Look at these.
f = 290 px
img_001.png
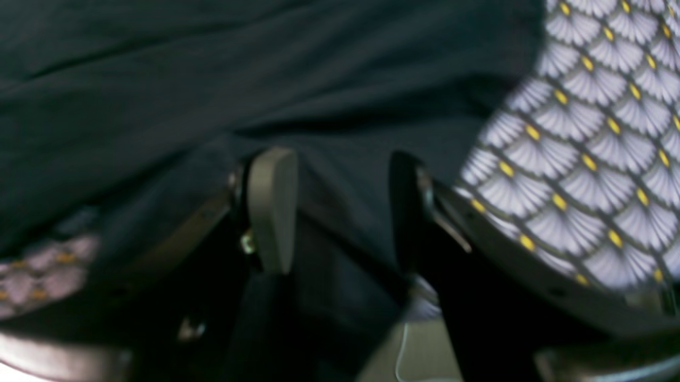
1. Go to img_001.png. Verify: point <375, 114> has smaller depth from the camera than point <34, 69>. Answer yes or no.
yes
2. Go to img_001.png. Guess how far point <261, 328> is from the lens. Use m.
0.140 meters
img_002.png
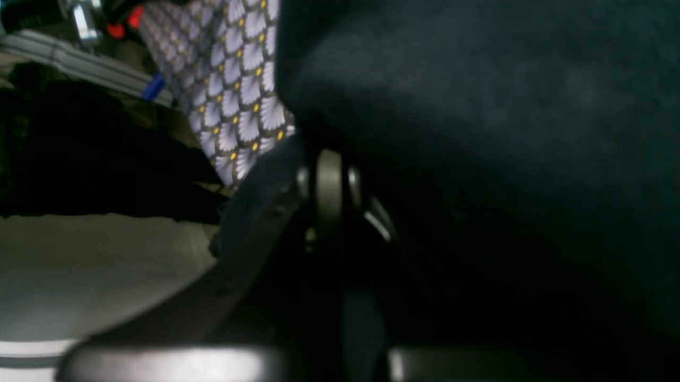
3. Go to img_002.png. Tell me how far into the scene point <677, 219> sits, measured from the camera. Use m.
0.063 meters
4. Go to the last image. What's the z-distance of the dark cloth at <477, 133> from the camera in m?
0.084 meters
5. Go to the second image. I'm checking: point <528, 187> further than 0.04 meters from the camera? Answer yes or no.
yes
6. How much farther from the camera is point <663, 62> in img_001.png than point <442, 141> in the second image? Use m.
0.064 meters
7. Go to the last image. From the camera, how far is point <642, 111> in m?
0.067 meters
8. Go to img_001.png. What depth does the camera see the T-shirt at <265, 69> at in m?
0.180 meters
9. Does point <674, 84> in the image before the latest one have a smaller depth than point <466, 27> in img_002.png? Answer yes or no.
no
